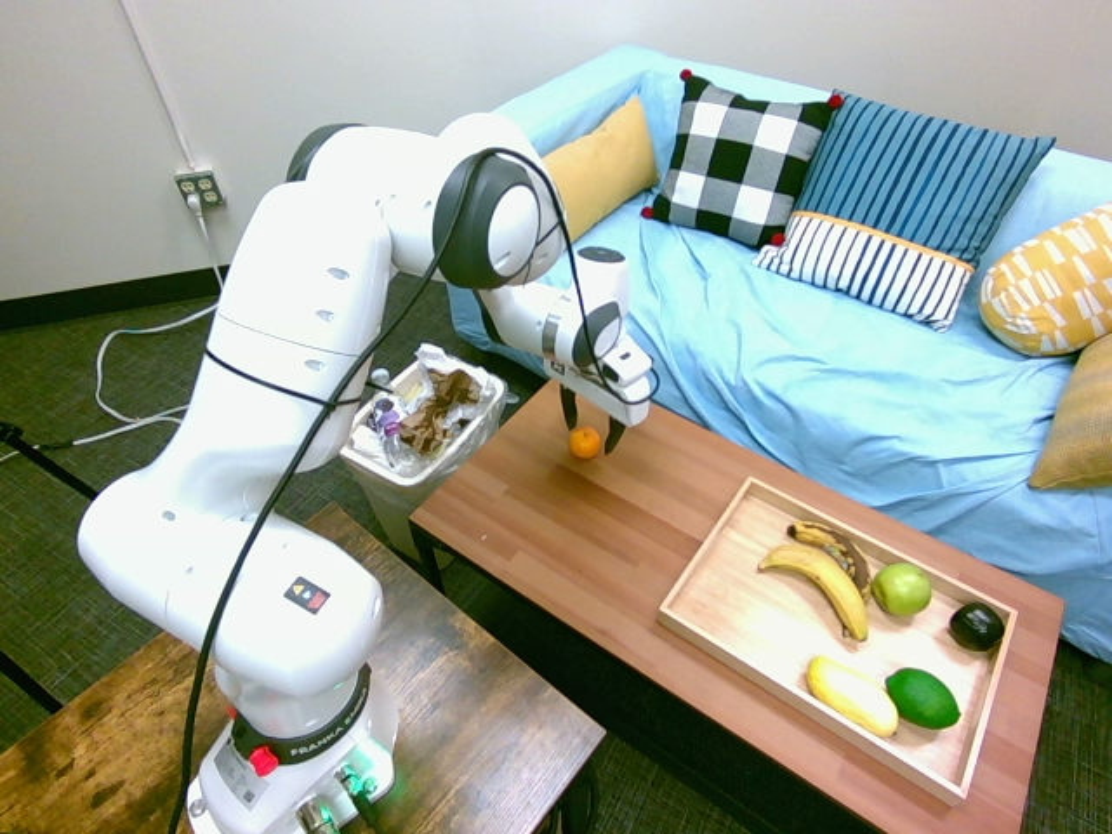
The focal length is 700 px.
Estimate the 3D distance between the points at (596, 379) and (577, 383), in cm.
4.6
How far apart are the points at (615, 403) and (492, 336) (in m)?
0.231
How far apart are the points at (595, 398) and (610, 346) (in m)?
0.174
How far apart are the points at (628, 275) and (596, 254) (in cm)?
5.3
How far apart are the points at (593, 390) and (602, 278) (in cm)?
21.6
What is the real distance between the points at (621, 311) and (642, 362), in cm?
11.2
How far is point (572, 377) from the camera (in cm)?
112.3
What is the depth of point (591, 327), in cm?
90.4
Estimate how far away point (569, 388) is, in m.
1.156
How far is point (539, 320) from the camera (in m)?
0.923
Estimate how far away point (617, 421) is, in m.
1.105
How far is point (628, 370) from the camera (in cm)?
101.8
